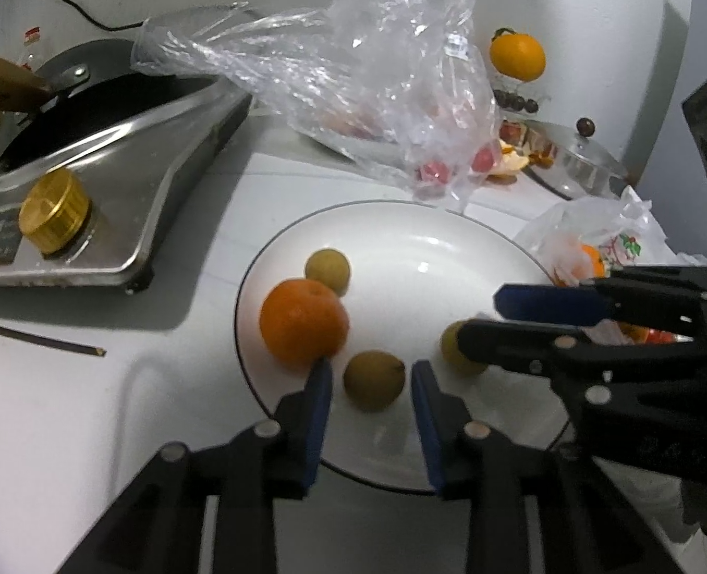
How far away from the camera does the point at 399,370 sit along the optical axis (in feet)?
0.394

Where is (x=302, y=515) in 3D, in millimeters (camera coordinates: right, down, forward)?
(-22, 91, 103)

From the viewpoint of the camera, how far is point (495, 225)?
0.265 meters

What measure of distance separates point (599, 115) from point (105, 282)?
947 mm

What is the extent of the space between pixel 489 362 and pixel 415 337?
0.053m

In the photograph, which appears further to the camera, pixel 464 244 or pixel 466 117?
pixel 466 117

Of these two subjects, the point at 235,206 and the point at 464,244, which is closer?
the point at 464,244

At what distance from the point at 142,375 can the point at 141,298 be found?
0.186ft

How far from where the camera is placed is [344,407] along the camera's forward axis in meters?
0.132

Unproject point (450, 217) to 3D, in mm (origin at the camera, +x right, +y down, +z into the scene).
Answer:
(65, -47, 205)

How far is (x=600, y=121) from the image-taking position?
0.547 meters

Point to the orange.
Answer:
[303,325]

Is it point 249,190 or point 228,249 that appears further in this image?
point 249,190

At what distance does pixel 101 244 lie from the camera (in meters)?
0.107

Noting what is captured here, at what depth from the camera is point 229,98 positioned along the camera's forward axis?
23.1 cm

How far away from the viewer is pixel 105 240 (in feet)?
0.355

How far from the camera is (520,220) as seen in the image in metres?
0.280

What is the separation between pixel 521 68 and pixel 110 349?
1.956ft
